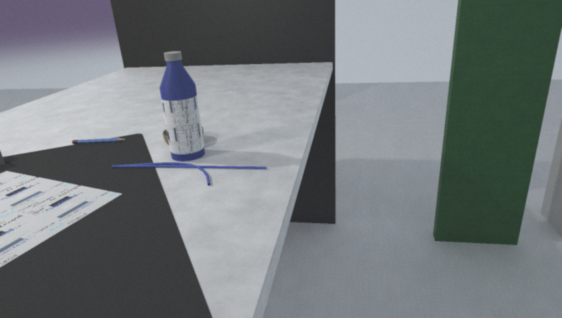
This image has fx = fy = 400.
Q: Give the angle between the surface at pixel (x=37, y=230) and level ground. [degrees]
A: 0
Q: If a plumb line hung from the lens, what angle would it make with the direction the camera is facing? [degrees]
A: 67
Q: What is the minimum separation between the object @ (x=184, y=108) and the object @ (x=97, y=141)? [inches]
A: 6.3
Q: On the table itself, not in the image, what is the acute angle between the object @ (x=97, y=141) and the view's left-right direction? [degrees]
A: 0
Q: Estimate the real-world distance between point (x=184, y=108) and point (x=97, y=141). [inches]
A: 11.3
